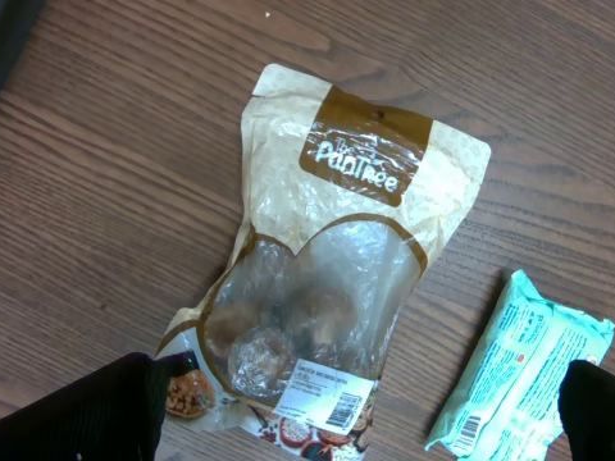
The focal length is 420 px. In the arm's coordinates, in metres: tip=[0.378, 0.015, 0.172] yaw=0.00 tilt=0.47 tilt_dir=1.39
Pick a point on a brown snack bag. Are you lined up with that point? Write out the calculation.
Brown snack bag: at (331, 256)
Spot straight below the gripper: (333, 291)
Offset right in the image ~ -0.001 m
Offset up in the image ~ 0.020 m
Image right, in the arm's axes = (cos(yaw), sin(yaw)) = (cos(0.00), sin(0.00)) = (1.000, 0.000)
Image up, in the arm's axes = (-sin(yaw), cos(yaw)) = (0.000, 1.000)
Move = offset right * image right + offset up * image up = -0.001 * (1.000, 0.000) + 0.020 * (0.000, 1.000) = (-0.001, 0.020) m
Goal = tip + move = (0.378, 0.015) + (-0.001, 0.020) = (0.377, 0.035) m
Length of the move = sqrt((-0.001)**2 + 0.020**2) = 0.02002 m
Lined up (within 0.02 m)? 0.02002 >= 0.02, so no
